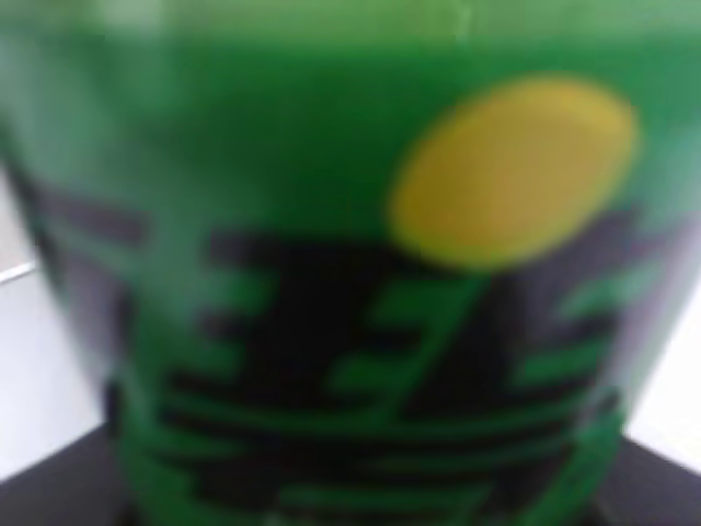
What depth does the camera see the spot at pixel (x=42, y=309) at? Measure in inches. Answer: 7 inches
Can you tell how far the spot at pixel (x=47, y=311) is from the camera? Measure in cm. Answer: 18 centimeters
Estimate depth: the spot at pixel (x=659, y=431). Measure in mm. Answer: 158 millimeters
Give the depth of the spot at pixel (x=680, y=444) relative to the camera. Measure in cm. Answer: 16 centimeters
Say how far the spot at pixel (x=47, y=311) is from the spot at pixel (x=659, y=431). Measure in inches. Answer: 8 inches
